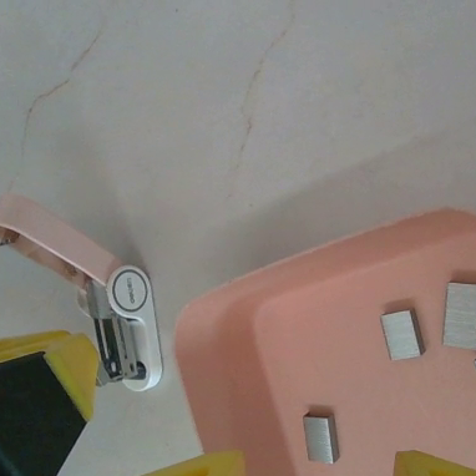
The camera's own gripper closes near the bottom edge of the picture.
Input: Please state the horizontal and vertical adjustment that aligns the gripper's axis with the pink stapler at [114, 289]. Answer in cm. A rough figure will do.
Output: 10 cm to the left, then 3 cm down
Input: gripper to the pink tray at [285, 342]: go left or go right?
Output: left
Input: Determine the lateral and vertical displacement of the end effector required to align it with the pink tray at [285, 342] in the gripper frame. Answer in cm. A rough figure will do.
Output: 1 cm to the left, then 4 cm down
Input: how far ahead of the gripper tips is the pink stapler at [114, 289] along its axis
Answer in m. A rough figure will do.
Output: 0.14 m
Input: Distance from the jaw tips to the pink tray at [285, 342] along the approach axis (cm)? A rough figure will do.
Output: 11 cm
